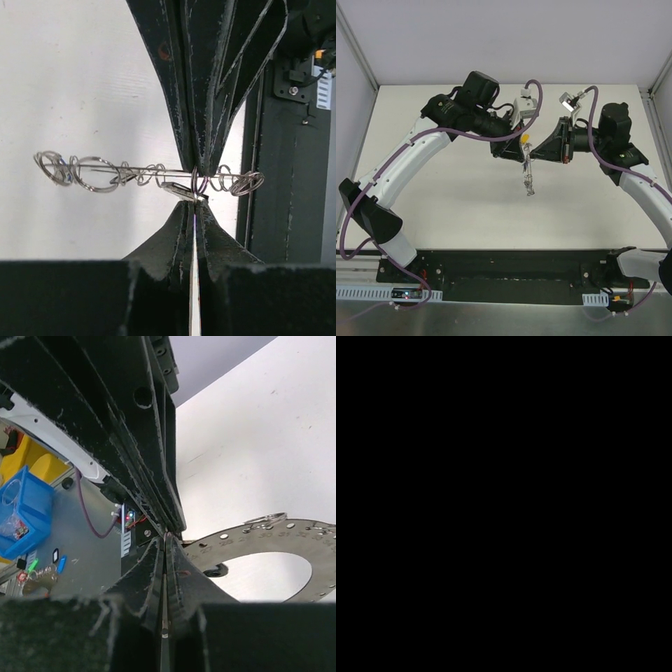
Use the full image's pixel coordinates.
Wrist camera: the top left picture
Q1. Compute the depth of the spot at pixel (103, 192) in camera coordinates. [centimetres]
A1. ~42 centimetres

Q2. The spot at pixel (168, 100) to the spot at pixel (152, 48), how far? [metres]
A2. ~0.02 metres

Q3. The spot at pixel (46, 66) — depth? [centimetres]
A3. ~41 centimetres

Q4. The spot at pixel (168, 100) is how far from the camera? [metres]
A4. ~0.12 metres

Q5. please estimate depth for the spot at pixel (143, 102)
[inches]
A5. ~17 inches

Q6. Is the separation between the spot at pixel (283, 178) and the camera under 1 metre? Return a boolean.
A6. true

